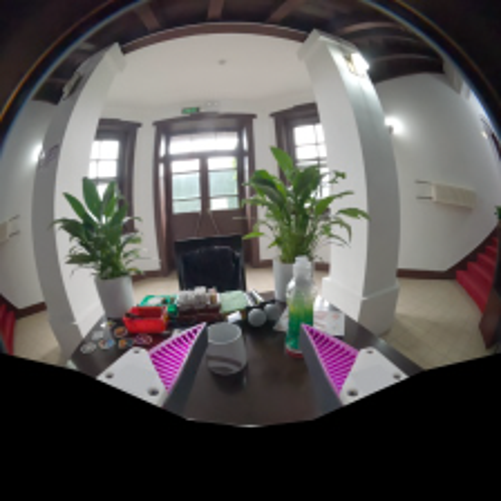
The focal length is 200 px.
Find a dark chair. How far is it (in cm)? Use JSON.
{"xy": [211, 267], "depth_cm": 106.2}
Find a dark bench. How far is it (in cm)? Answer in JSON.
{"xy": [269, 399], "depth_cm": 27.8}
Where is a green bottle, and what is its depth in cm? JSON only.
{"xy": [294, 327], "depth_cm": 39.8}
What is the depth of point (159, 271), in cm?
336.9
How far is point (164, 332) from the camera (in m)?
0.505
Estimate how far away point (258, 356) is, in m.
0.408
